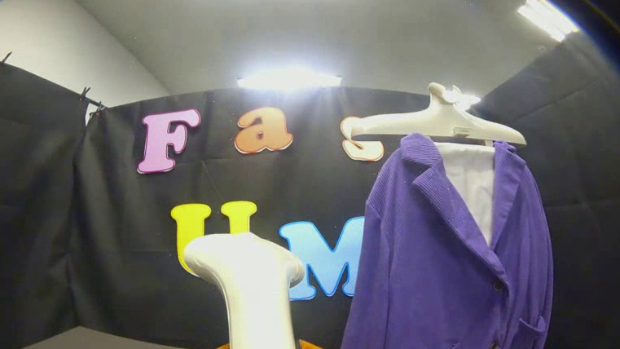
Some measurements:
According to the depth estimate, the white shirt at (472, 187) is 0.398 metres from the camera.
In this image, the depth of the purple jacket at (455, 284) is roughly 0.328 metres.
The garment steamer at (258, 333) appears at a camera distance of 0.098 metres.
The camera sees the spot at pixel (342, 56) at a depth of 2.695 metres.
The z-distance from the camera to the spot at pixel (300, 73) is 2.994 metres.
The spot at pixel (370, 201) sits 0.408 metres from the camera.
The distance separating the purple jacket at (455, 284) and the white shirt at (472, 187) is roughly 0.185 metres.
